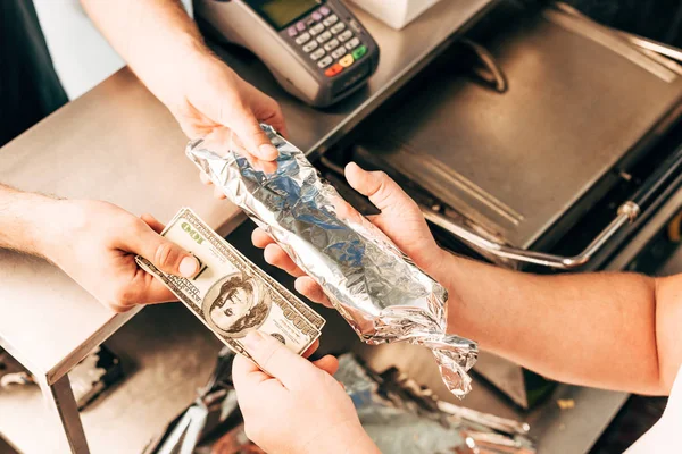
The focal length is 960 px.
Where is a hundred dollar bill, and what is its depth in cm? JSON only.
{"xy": [234, 289], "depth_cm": 78.9}
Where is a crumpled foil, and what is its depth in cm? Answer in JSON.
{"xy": [339, 250], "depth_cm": 76.3}
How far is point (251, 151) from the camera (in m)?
0.786
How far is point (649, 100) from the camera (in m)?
0.998
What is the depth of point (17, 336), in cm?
74.1
